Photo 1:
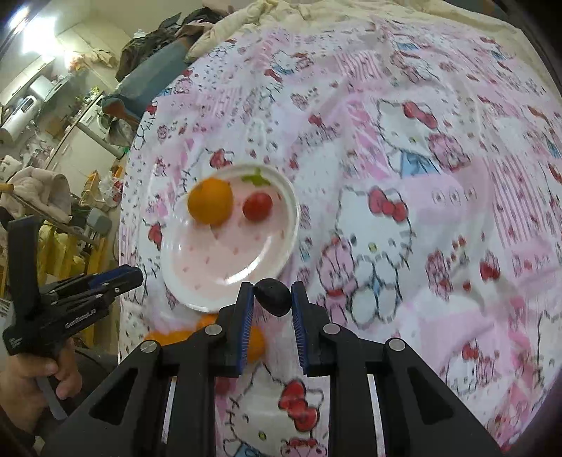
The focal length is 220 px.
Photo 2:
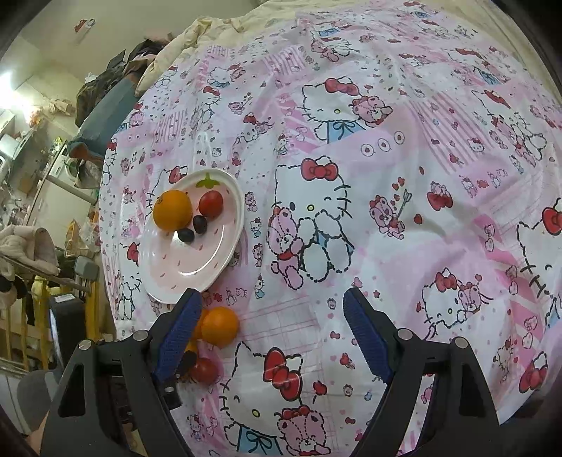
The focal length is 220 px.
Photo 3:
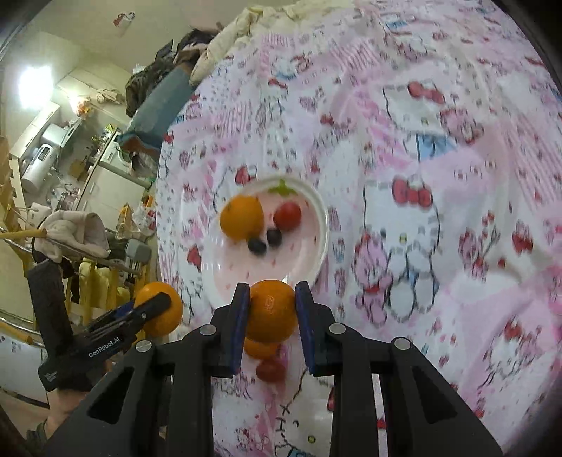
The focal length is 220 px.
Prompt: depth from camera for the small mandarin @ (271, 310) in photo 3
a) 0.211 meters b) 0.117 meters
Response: b)

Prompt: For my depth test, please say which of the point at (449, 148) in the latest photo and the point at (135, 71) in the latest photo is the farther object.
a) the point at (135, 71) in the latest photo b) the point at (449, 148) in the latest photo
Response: a)

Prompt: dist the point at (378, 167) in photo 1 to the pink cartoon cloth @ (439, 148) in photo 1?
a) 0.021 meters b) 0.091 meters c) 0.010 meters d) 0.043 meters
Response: b)

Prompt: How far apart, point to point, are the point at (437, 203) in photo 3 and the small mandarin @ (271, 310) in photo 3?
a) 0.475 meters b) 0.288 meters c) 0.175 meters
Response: c)

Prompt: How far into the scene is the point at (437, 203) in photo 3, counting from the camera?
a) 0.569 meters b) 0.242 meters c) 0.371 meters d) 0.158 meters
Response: d)

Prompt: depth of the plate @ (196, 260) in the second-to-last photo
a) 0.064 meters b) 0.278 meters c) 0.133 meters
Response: b)

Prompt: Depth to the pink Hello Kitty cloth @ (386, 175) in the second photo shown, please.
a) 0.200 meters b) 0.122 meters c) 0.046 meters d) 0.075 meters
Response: a)

